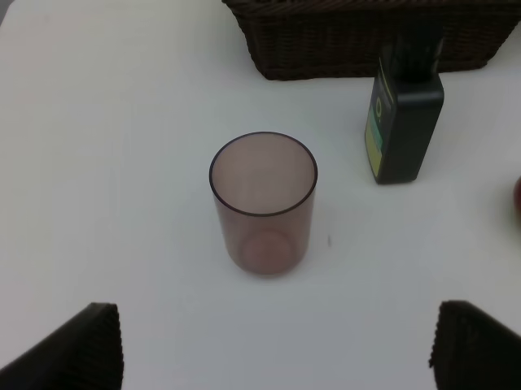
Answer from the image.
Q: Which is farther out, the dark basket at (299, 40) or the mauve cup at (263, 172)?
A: The dark basket sits farther back.
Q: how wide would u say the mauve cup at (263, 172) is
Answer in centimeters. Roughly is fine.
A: roughly 6 centimeters
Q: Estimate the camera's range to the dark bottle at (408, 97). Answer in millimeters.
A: It's about 357 millimeters away.
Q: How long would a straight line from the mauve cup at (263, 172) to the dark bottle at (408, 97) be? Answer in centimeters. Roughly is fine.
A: Looks like 12 centimeters.
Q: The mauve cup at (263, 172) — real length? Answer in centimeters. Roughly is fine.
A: Estimated 11 centimeters.
